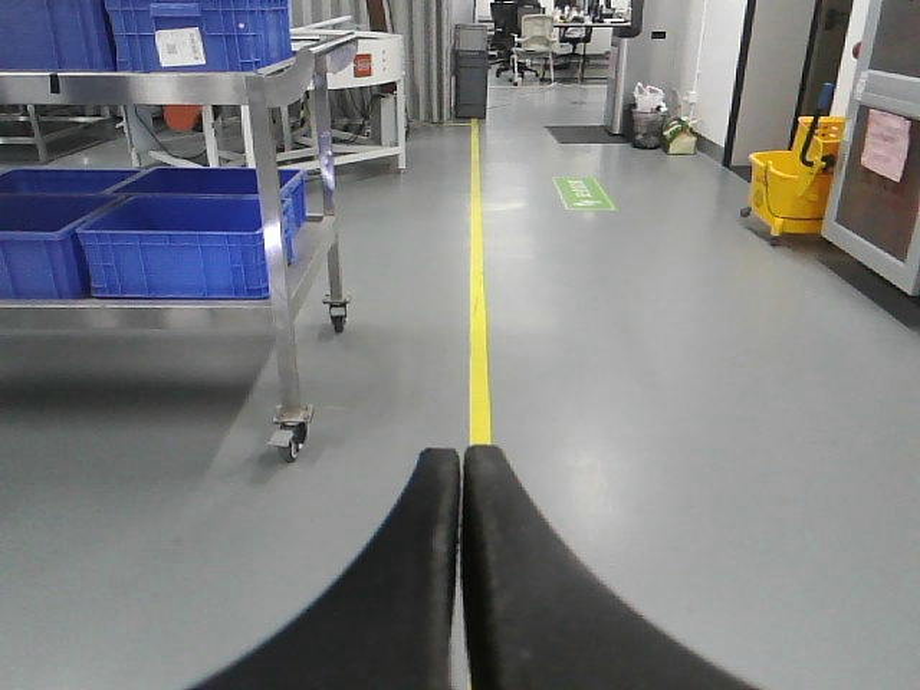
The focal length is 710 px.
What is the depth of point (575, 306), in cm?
265.1
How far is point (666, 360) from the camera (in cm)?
226.6
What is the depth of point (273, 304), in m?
1.63
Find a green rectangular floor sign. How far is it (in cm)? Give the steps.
Position in the image: (582, 193)
Endpoints: (558, 194), (607, 194)
Apparent size = 607 − 558 = 49 px
Physical size ≈ 28.5 cm
Depth = focal length × physical size ÷ apparent size = 710 × 28.5 ÷ 49 = 413.0 cm
